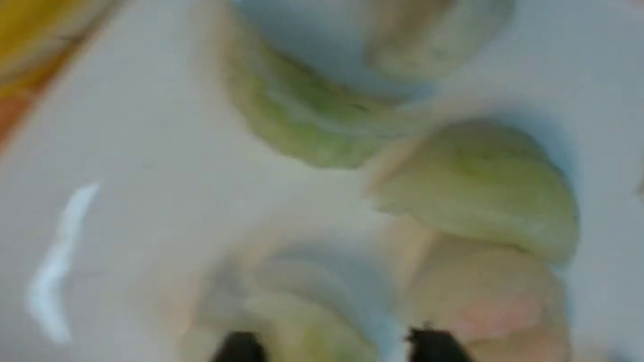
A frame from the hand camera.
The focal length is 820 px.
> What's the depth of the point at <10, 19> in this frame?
Approximately 14.8 cm
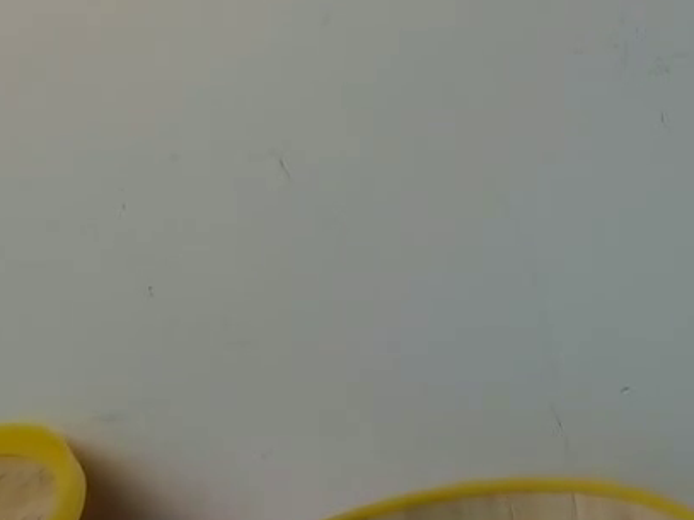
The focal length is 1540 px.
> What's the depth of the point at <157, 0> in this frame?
Approximately 80.0 cm
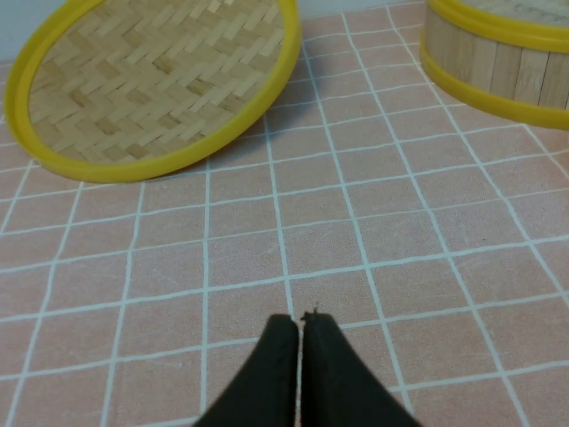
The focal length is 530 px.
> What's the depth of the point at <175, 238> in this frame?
Approximately 34.9 cm
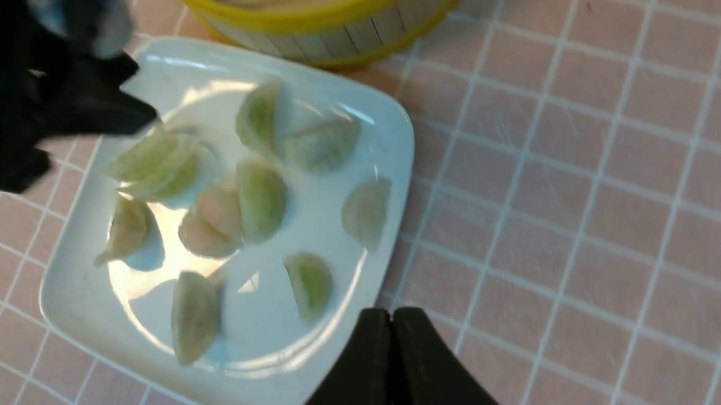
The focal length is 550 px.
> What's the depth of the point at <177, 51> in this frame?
Approximately 42.1 cm
